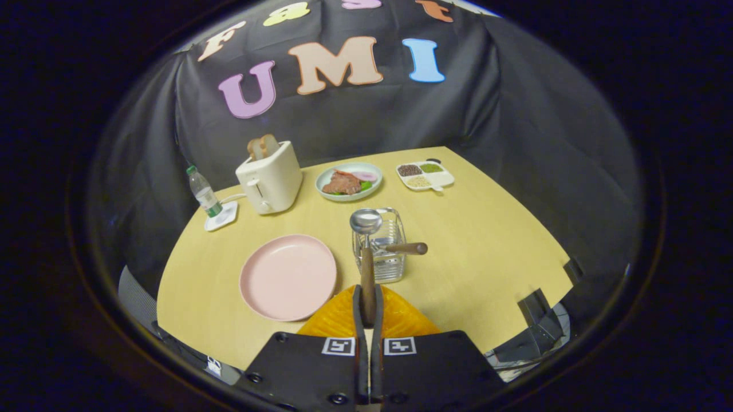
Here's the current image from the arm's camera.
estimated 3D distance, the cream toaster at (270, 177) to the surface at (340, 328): 44.9 cm.
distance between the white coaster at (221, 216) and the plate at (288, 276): 41.0 cm.
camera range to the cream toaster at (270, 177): 42.1 cm.
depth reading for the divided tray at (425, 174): 54.7 cm.
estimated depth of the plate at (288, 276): 32.4 cm.
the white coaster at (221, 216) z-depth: 49.5 cm.
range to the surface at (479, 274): 28.7 cm.
